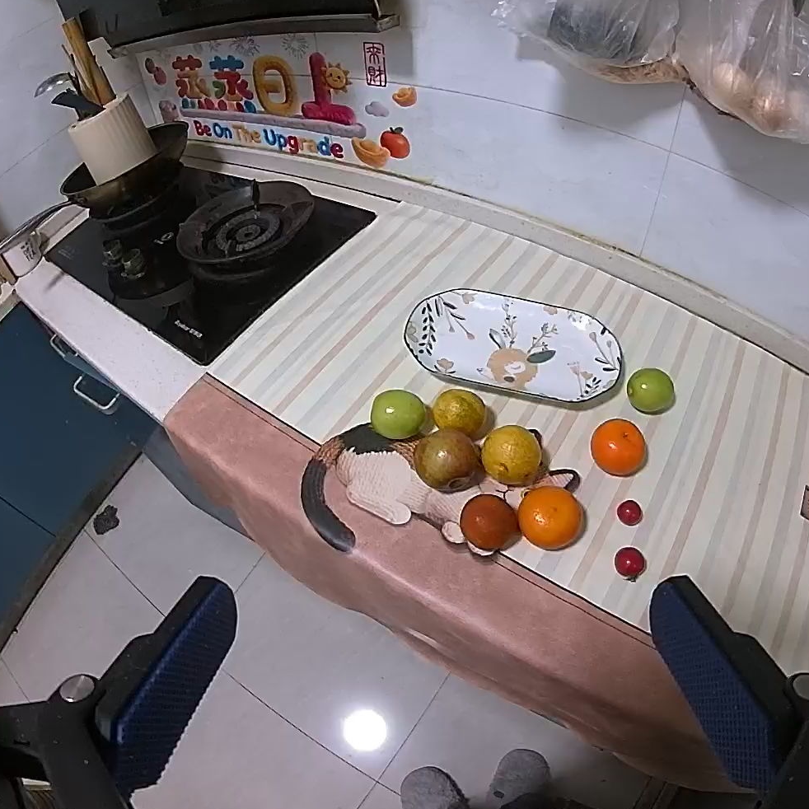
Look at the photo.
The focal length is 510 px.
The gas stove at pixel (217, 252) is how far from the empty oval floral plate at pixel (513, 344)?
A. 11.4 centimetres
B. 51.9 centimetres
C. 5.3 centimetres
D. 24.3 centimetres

B.

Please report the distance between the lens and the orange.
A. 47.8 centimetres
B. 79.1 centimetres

A.

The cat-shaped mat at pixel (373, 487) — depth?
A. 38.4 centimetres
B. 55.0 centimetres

B.

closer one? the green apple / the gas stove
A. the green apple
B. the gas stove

A.

